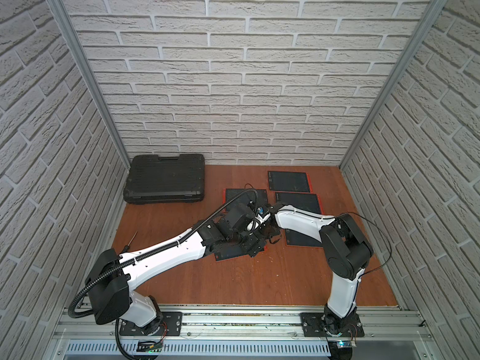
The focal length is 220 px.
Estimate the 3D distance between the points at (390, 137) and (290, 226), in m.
0.63
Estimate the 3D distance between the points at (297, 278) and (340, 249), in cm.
41.3
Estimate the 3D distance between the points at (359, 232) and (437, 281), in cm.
44.1
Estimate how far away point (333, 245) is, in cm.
50.2
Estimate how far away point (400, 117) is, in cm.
86.1
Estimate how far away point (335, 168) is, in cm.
123.7
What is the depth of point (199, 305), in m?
0.82
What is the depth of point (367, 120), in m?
1.02
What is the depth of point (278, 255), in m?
0.92
